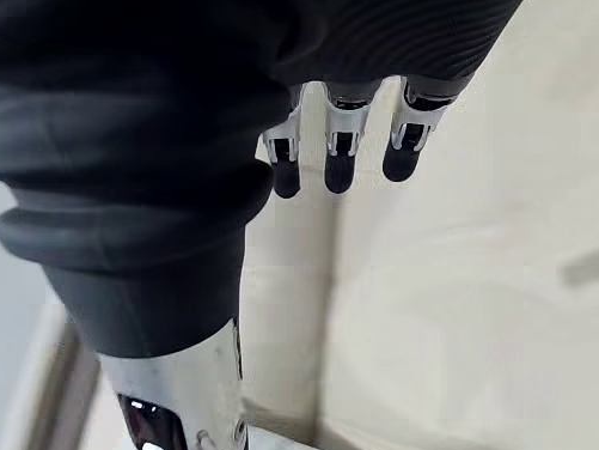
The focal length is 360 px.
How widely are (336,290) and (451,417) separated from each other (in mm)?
275

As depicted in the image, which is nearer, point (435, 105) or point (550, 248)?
point (435, 105)

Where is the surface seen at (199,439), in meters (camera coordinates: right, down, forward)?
(-0.019, 0.041, 0.065)

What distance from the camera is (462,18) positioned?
0.229 ft

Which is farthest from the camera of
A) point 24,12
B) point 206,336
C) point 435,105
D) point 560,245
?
point 560,245

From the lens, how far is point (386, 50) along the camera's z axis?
0.07m

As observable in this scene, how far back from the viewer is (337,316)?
528 mm

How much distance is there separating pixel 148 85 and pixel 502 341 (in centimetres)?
30.1

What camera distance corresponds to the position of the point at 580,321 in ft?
0.73

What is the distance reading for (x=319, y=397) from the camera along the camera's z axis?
49.8cm

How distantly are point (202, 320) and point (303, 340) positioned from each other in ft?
1.55

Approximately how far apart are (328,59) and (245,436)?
8.1cm

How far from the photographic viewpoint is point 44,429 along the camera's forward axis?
476 millimetres

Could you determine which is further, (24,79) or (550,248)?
(550,248)

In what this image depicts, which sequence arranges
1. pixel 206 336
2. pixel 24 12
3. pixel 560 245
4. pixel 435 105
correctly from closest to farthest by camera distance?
pixel 24 12, pixel 206 336, pixel 435 105, pixel 560 245

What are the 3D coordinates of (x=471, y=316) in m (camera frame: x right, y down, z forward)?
(0.144, 0.077, 0.302)

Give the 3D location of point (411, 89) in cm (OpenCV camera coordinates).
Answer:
(3.6, -4.3, 12.2)

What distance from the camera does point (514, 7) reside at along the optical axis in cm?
7.5

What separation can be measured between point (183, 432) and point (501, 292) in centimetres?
28.2

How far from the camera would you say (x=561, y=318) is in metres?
0.23

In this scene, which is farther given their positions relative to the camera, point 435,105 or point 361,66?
point 435,105

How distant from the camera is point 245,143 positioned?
5.3 cm
